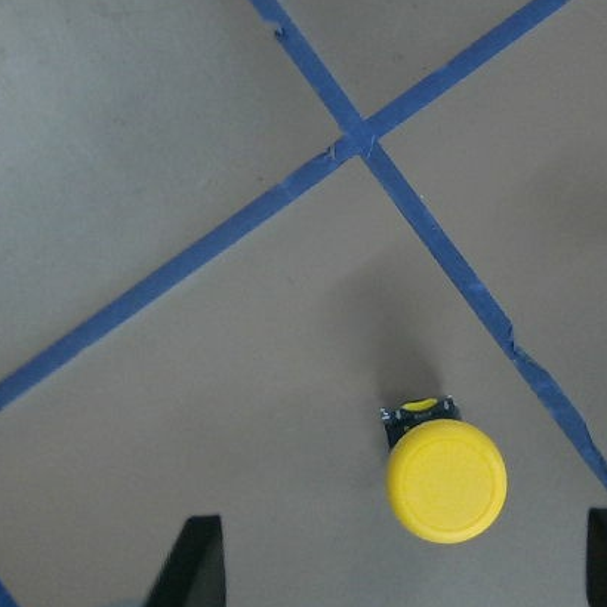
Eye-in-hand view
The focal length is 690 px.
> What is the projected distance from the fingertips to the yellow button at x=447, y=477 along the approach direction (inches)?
Looks like 3.7 in.
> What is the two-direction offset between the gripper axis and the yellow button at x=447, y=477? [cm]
Go 2.4 cm right and 2.3 cm down.
